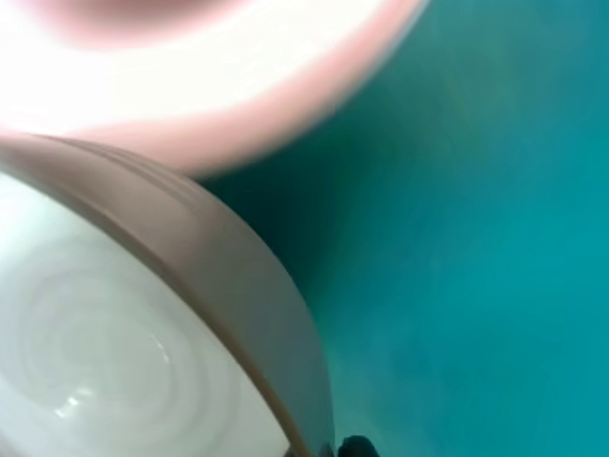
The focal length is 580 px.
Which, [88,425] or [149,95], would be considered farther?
[149,95]

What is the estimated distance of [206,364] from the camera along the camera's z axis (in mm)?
114

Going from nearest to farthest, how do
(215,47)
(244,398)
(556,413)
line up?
(244,398) → (215,47) → (556,413)

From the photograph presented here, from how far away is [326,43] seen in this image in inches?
5.55

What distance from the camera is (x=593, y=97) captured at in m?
0.154

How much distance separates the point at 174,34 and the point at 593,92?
0.363ft

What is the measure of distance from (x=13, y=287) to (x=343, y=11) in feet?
0.310

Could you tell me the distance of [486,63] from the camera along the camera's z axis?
155mm

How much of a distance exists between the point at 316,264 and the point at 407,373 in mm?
43

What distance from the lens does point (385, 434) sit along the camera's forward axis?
6.84 inches

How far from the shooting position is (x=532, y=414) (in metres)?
0.169

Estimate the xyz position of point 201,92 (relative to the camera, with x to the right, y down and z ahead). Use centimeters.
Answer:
(-2.6, -3.4, 14.9)

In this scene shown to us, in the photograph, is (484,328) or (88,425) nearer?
(88,425)

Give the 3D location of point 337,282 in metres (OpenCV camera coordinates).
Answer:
(0.010, 0.016, 0.168)

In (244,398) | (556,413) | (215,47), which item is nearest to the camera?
(244,398)

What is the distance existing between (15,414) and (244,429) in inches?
2.06

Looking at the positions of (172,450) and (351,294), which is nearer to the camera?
(172,450)

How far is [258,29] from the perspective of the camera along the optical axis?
14.4cm

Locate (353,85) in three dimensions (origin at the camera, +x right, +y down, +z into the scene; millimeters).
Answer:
(14, -39, 159)

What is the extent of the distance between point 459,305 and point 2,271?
0.381 feet

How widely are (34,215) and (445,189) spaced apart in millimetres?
103

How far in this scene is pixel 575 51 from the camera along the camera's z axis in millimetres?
153

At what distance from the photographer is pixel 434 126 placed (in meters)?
0.159
